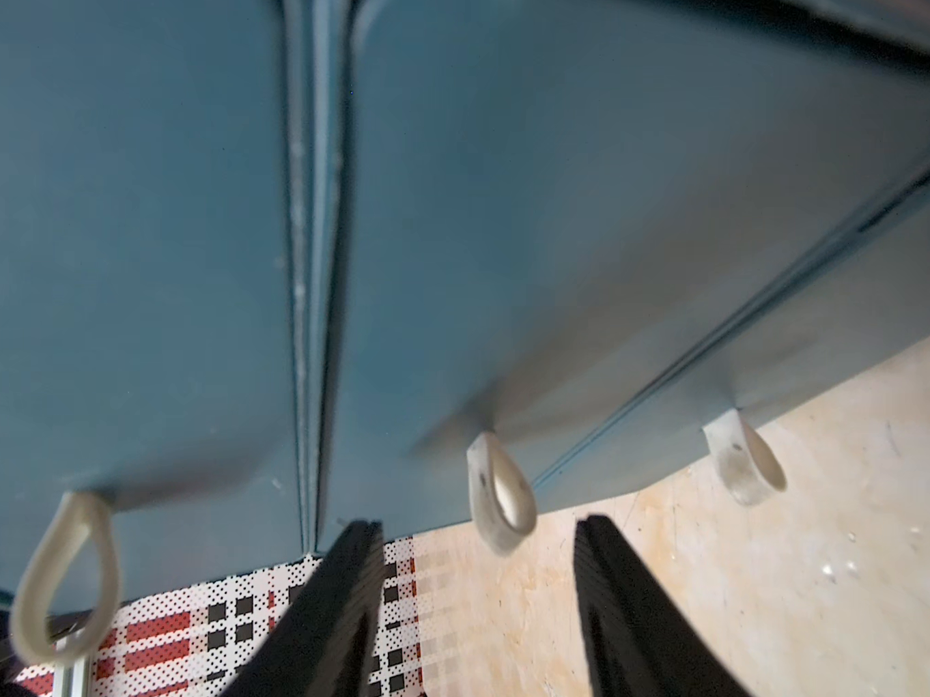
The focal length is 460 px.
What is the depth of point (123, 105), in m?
0.036
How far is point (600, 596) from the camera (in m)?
0.079
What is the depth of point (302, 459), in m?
0.095
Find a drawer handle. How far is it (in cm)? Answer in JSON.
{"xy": [501, 500], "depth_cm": 9.8}
